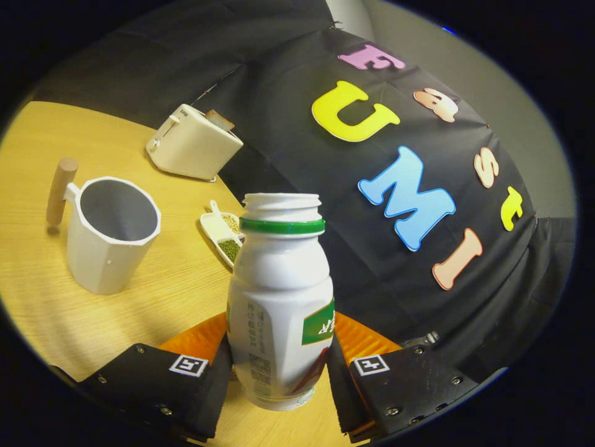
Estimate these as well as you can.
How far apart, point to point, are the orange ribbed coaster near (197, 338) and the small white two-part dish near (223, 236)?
34.4cm
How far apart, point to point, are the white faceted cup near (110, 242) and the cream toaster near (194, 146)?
38.9cm
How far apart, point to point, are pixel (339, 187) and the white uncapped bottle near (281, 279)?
67.4cm
